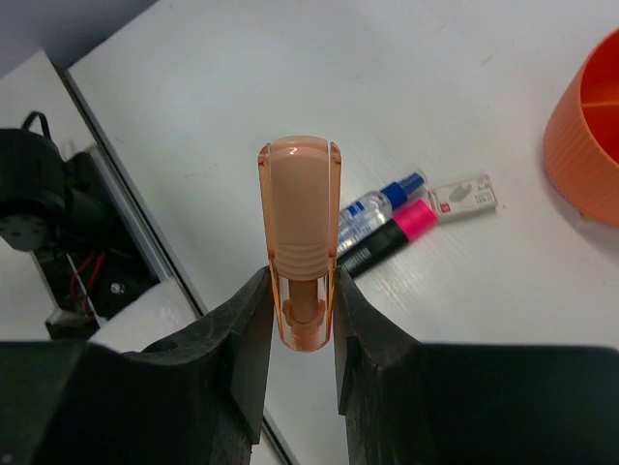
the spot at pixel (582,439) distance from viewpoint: 2.9 cm
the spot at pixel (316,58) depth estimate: 43.1 cm
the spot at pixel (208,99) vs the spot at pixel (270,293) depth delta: 31.6 cm
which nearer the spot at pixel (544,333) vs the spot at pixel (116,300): The spot at pixel (544,333)
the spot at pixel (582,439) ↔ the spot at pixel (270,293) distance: 10.6 cm
